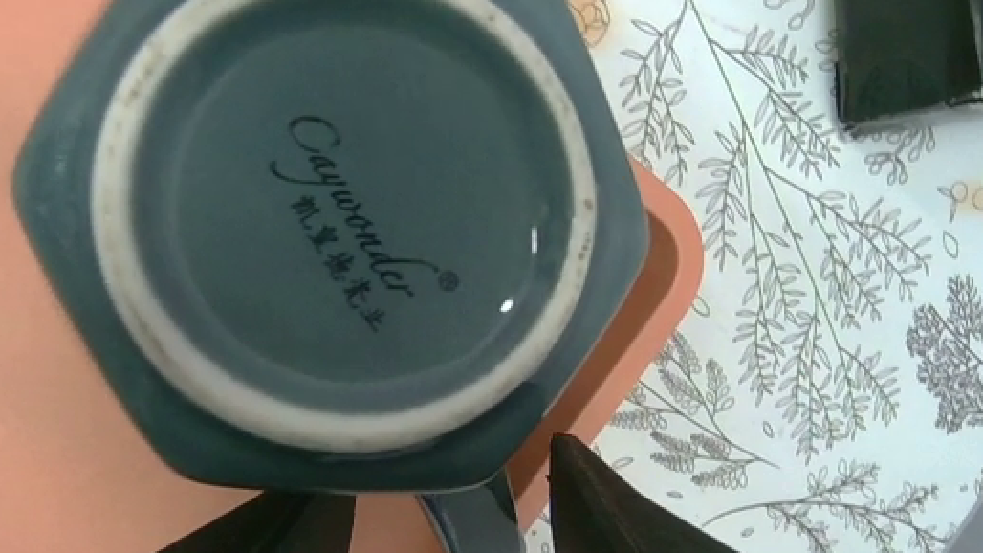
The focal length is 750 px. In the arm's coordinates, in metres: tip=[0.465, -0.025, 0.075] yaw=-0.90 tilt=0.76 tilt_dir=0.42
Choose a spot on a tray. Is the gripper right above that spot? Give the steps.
Tray: at (4, 479)
Going straight down, the gripper lands at: (408, 399)
Offset right in the image: about -0.097 m
Offset up in the image: about -0.014 m
Image right, in the arm's axes = (cos(yaw), sin(yaw)) = (cos(-0.90), sin(-0.90)) = (0.622, -0.783)
Image up, in the arm's axes = (-sin(yaw), cos(yaw)) = (0.783, 0.622)
Move = offset right * image right + offset up * image up = -0.097 * (0.622, -0.783) + (-0.014) * (0.783, 0.622) = (-0.071, 0.067) m
New position = tip + move = (0.465, -0.025) + (-0.071, 0.067) = (0.394, 0.042) m
Distance to move = sqrt((-0.071)^2 + 0.067^2) = 0.098 m
Lined up (within 0.02 m)? 0.098 >= 0.02, so no
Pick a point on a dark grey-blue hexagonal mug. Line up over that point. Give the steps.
Dark grey-blue hexagonal mug: at (324, 176)
Going straight down, the gripper lands at: (408, 399)
Offset right in the image: about -0.027 m
Offset up in the image: about 0.046 m
Image right, in the arm's axes = (cos(yaw), sin(yaw)) = (cos(-0.90), sin(-0.90)) = (0.622, -0.783)
Image up, in the arm's axes = (-sin(yaw), cos(yaw)) = (0.783, 0.622)
Move = offset right * image right + offset up * image up = -0.027 * (0.622, -0.783) + 0.046 * (0.783, 0.622) = (0.019, 0.050) m
New position = tip + move = (0.465, -0.025) + (0.019, 0.050) = (0.484, 0.025) m
Distance to move = sqrt(0.019^2 + 0.050^2) = 0.053 m
Lined up to begin with (within 0.02 m)? 0.053 >= 0.02, so no
